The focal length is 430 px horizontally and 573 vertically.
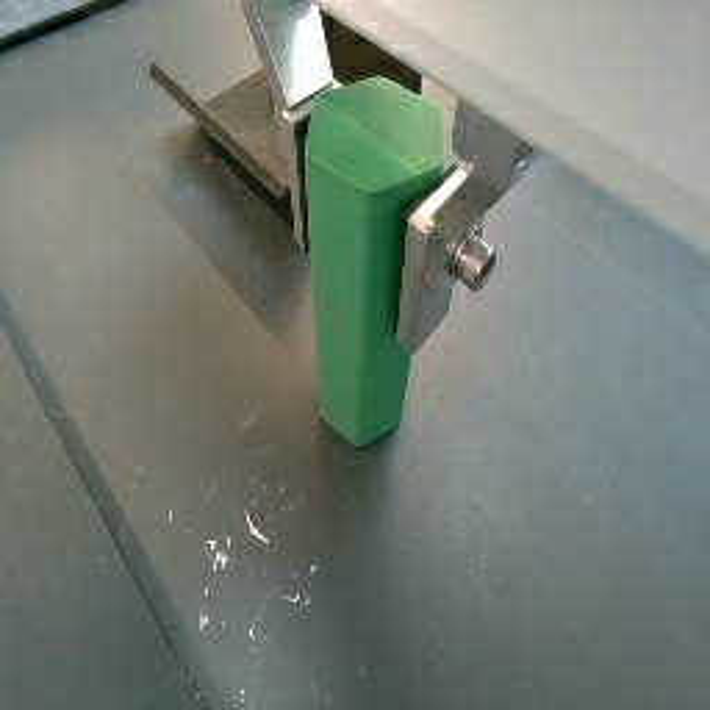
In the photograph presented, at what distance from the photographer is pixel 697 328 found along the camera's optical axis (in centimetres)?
21.9

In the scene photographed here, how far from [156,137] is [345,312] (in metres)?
0.210

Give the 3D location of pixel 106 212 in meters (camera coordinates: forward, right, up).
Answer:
(0.248, -0.139, 0.062)

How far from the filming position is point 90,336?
209mm

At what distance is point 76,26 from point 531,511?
417 mm

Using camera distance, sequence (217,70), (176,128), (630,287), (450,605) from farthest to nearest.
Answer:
(217,70)
(176,128)
(630,287)
(450,605)

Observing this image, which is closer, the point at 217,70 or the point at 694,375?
the point at 694,375

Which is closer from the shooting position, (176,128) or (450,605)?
(450,605)

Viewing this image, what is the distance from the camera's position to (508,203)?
25.8 centimetres

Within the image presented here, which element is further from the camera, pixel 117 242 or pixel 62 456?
pixel 117 242

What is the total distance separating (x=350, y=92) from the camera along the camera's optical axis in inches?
5.01

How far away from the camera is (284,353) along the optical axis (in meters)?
0.207

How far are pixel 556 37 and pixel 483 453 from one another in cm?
14.2

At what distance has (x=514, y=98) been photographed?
70 millimetres

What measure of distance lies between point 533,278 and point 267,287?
5.57 inches

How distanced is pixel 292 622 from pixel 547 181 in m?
0.240

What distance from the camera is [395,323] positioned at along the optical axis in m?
0.147

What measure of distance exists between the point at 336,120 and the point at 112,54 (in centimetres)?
29.5

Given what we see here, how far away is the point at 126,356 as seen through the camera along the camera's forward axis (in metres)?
0.204

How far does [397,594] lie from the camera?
16.0 centimetres

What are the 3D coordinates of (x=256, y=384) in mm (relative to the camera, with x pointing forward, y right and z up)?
(199, -42, -10)

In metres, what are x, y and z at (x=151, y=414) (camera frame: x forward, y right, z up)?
(0.191, -0.087, -0.020)

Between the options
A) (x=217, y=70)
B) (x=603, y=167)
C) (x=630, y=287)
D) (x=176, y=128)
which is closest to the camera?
(x=603, y=167)
